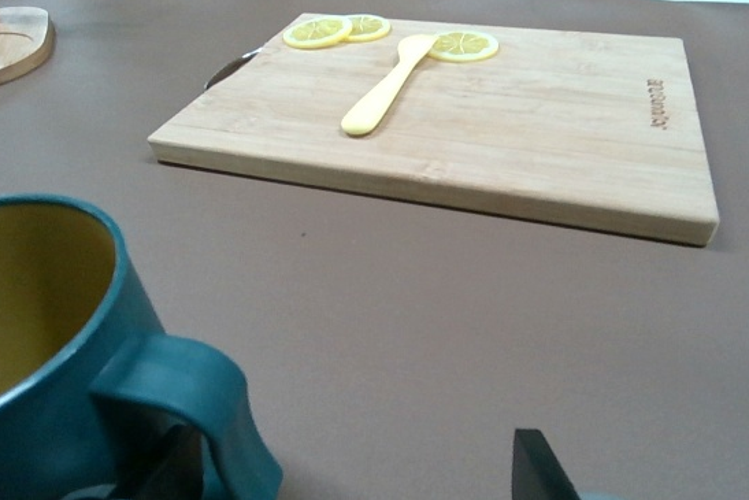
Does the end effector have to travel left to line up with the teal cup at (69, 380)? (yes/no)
yes
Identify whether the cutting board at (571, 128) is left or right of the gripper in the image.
right
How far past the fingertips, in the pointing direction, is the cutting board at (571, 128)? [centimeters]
about 16.6 cm
